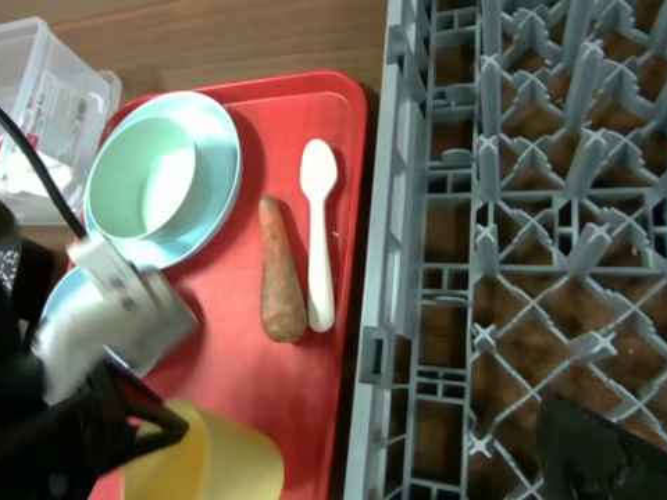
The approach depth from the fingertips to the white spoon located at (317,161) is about 30.6 cm.
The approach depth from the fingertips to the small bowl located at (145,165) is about 36.7 cm.
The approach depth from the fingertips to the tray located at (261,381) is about 21.1 cm.
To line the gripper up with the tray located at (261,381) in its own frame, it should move 4.8 cm to the left and 17.4 cm down.
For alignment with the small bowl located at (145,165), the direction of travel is left.
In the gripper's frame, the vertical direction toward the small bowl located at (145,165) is down.
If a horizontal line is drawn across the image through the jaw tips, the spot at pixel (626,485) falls below it.
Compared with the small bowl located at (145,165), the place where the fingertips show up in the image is lower.
